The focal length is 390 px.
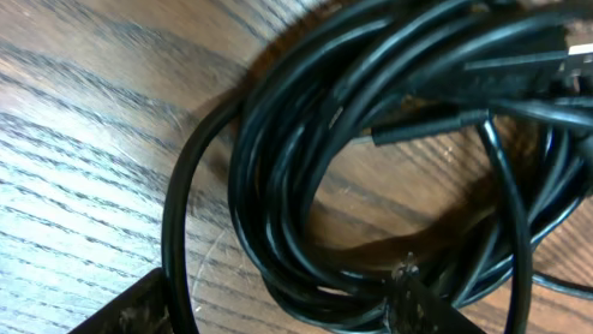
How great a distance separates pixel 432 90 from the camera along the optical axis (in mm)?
89

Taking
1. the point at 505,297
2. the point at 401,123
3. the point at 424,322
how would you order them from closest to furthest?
the point at 424,322 → the point at 401,123 → the point at 505,297

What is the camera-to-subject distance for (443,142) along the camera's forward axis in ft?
0.404

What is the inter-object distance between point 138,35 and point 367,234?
3.60 inches

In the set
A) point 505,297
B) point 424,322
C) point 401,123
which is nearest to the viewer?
point 424,322

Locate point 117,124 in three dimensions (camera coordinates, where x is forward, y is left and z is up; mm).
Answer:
(102, 48, 11)

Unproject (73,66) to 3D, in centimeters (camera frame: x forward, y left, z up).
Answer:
(9.5, 5.6, 2.5)

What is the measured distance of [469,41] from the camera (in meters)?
0.082

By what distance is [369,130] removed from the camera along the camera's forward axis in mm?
114

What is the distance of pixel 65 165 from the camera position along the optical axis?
0.104 m

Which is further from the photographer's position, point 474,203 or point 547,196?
point 474,203

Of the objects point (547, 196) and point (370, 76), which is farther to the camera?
point (547, 196)

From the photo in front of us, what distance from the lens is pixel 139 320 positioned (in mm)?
74

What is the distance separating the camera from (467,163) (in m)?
0.128

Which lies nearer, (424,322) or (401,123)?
(424,322)

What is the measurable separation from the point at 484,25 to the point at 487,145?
0.042 metres

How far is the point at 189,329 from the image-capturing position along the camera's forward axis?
9.1 centimetres

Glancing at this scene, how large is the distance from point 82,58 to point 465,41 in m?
0.090

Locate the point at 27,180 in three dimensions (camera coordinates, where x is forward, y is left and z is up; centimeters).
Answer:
(10.4, 7.3, -0.4)

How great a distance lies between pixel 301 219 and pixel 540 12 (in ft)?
0.237

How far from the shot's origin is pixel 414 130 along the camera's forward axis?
0.339 feet

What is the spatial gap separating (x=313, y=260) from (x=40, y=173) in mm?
79

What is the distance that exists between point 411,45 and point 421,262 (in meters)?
0.077
